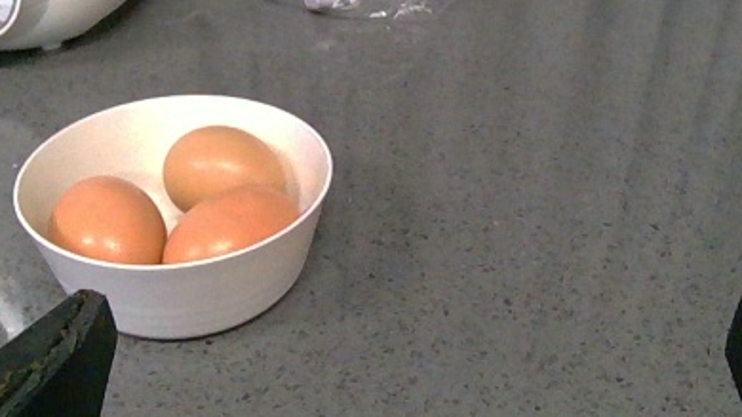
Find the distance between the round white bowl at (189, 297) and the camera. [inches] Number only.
10.0
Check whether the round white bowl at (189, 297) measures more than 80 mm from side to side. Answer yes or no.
Yes
